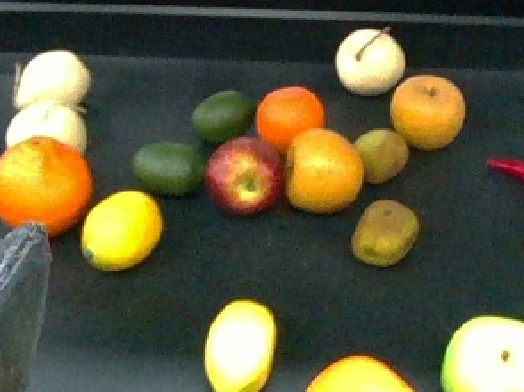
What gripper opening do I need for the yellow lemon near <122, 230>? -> Around 7.3 cm
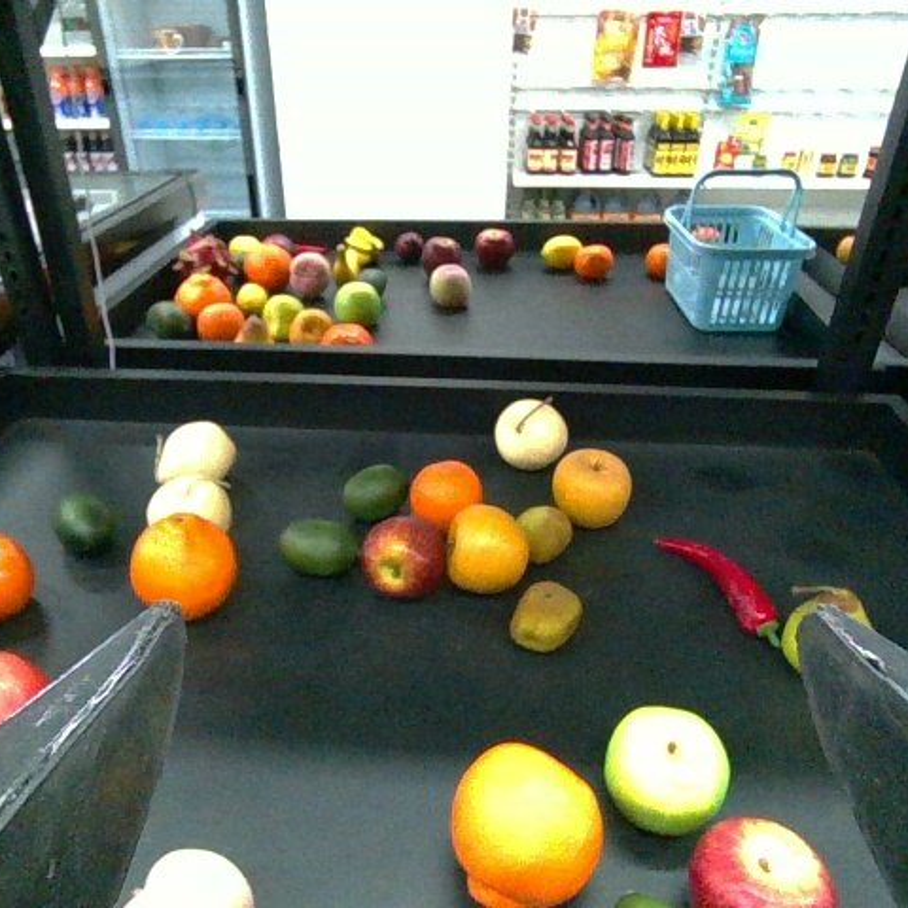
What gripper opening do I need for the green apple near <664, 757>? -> Around 8.2 cm
